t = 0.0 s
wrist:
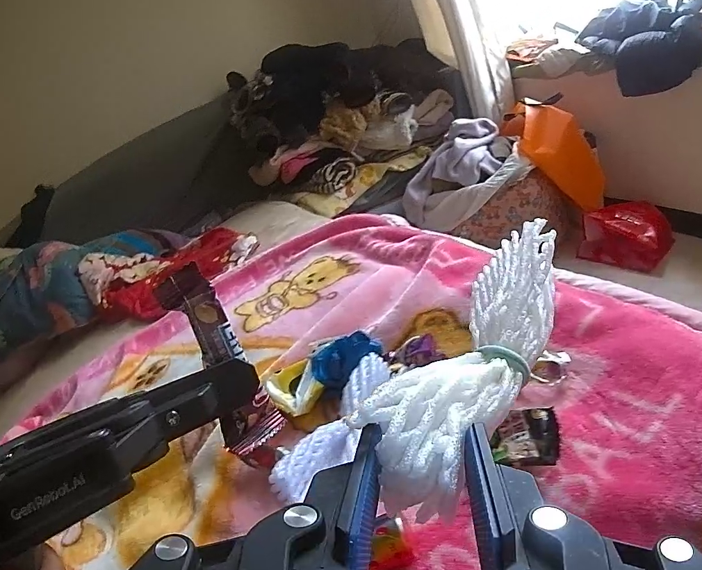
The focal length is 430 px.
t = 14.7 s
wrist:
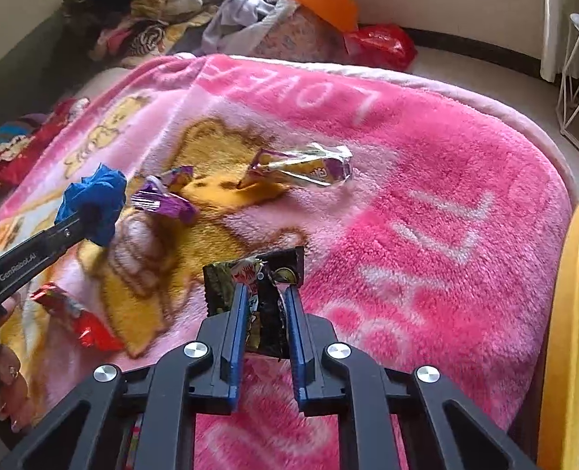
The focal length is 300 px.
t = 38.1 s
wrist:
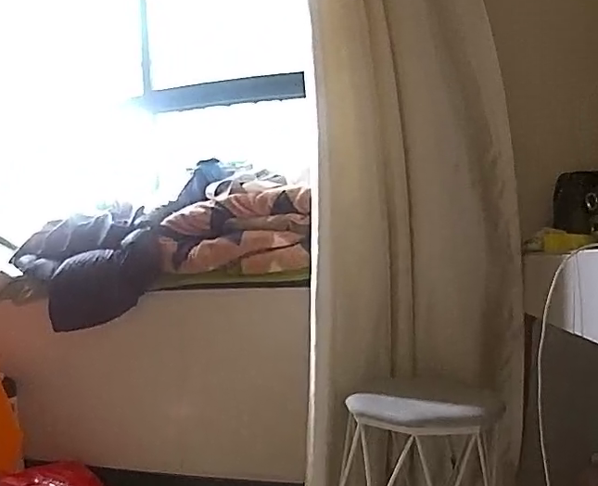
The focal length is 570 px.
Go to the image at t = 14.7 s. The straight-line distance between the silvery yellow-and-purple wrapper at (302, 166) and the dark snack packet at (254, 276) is 3.7 inches.
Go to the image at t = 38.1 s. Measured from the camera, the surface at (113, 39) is 94.0 inches away.
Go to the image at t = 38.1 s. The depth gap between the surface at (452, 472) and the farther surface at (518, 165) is 10.6 inches.
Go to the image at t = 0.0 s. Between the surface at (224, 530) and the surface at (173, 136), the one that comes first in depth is the surface at (224, 530).
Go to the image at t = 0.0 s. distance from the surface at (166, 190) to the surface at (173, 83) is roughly 26.5 inches
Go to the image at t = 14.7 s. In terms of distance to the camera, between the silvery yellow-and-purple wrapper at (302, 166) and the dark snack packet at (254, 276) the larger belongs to the silvery yellow-and-purple wrapper.
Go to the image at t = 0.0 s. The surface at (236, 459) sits 13.4 inches from the camera.
